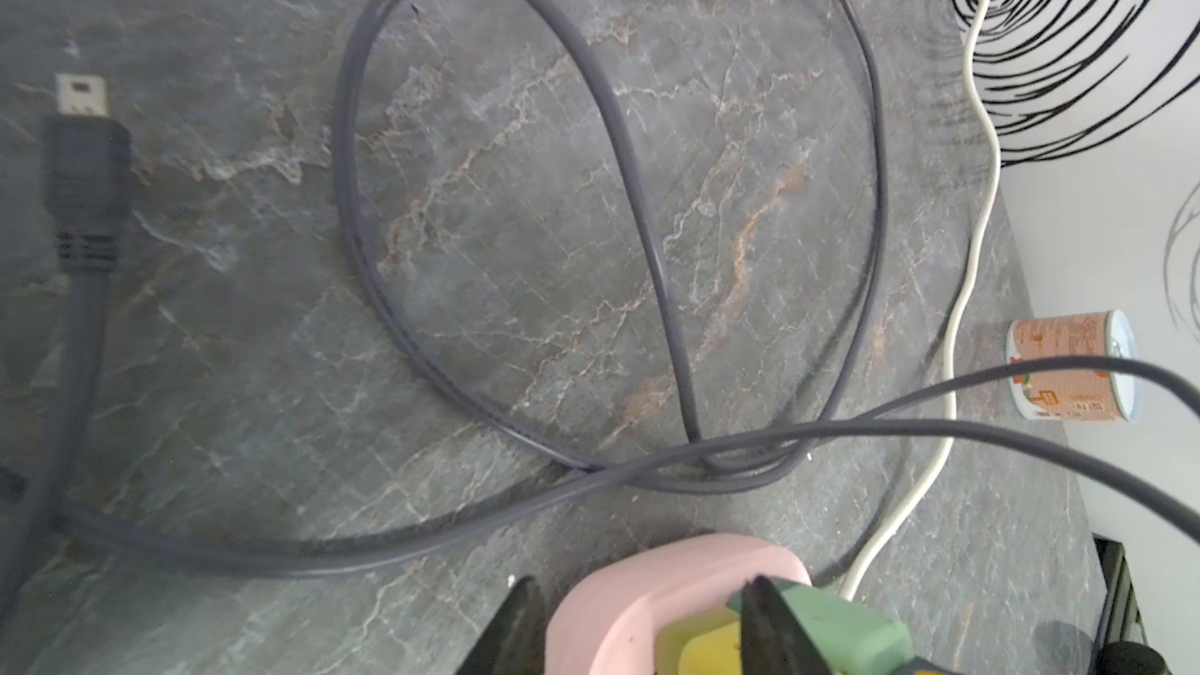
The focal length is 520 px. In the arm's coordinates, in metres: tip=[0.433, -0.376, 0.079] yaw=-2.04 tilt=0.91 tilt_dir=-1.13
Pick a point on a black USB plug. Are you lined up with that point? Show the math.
Black USB plug: pixel (88, 141)
Spot straight below the gripper: (501, 532)
Offset right in the picture: about -0.092 m
Offset up in the picture: about 0.080 m
Picture right, in the arm's axes = (cos(yaw), sin(yaw)) = (cos(-2.04), sin(-2.04)) = (-0.452, -0.892)
Picture up, in the arm's axes = (-sin(yaw), cos(yaw)) = (0.892, -0.452)
Move = offset right * picture right + offset up * picture up = -0.092 * (-0.452, -0.892) + 0.080 * (0.892, -0.452) = (0.113, 0.046) m
Goal = tip + move = (0.433, -0.376) + (0.113, 0.046) = (0.546, -0.330) m
Distance to move = sqrt(0.113^2 + 0.046^2) = 0.122 m
Lined up (within 0.02 m)? 0.122 >= 0.02, so no
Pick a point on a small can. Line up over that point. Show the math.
Small can: pixel (1055, 395)
Spot straight below the gripper: (501, 532)
Offset right in the picture: about 0.407 m
Offset up in the picture: about 0.042 m
Picture right, in the arm's axes = (cos(yaw), sin(yaw)) = (cos(-2.04), sin(-2.04)) = (-0.452, -0.892)
Picture up, in the arm's axes = (-sin(yaw), cos(yaw)) = (0.892, -0.452)
Move = offset right * picture right + offset up * picture up = 0.407 * (-0.452, -0.892) + 0.042 * (0.892, -0.452) = (-0.146, -0.382) m
Goal = tip + move = (0.433, -0.376) + (-0.146, -0.382) = (0.287, -0.758) m
Distance to move = sqrt((-0.146)^2 + (-0.382)^2) = 0.409 m
Lined up already (within 0.02 m)? 0.409 >= 0.02, so no
